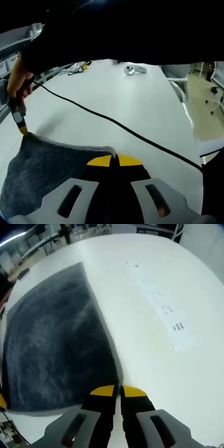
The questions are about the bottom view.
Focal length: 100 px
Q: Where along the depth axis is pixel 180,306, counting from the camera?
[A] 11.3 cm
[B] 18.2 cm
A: B
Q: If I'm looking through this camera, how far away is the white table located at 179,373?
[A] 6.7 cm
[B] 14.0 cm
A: B
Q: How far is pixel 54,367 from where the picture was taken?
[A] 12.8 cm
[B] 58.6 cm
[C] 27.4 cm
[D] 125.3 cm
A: A
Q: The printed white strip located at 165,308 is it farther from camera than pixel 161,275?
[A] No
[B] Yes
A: A
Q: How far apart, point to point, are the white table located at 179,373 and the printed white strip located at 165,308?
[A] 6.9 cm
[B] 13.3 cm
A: B
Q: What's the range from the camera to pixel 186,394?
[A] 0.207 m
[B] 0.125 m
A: B
